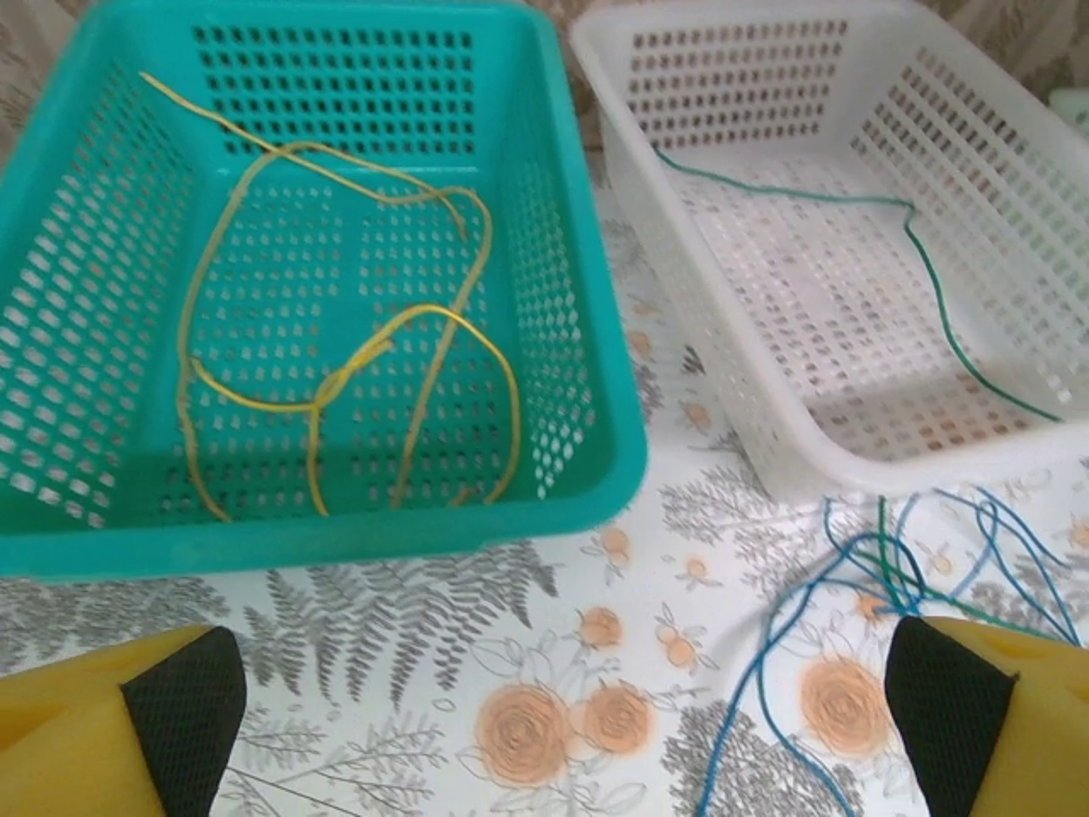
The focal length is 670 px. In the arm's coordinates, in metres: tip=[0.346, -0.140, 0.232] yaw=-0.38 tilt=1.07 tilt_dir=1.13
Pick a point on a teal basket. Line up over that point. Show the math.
Teal basket: at (596, 477)
Spot straight below the gripper: (504, 795)
Gap right in the picture ~ 0.028 m
Gap up in the picture ~ 0.095 m
Picture right, in the arm's axes = (cos(yaw), sin(yaw)) = (cos(-0.38), sin(-0.38)) = (0.929, -0.371)
Picture up, in the arm's axes = (-sin(yaw), cos(yaw)) = (0.371, 0.929)
Move = gap right * picture right + gap up * picture up = 0.028 * (0.929, -0.371) + 0.095 * (0.371, 0.929) = (0.061, 0.078) m
Target = tip + move = (0.346, -0.140) + (0.061, 0.078) = (0.407, -0.062) m
Distance to move = sqrt(0.061**2 + 0.078**2) = 0.099 m
Lined up already (within 0.02 m)? 0.099 >= 0.02, so no
